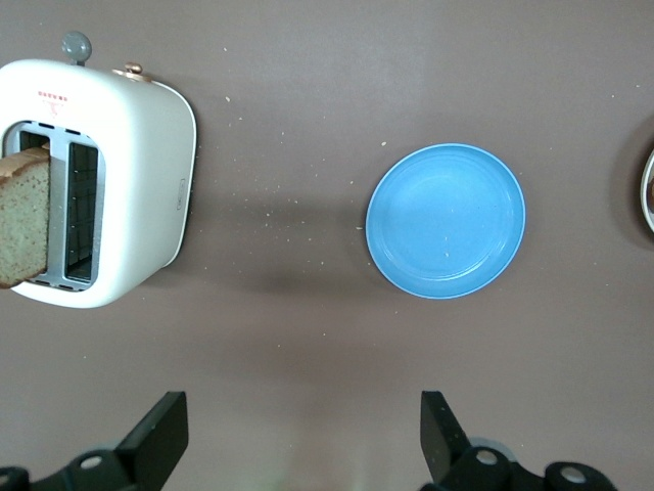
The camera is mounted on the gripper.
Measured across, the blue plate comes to 19.7 centimetres.
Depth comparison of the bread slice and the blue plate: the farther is the blue plate.
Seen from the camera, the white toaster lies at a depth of 33.2 centimetres.
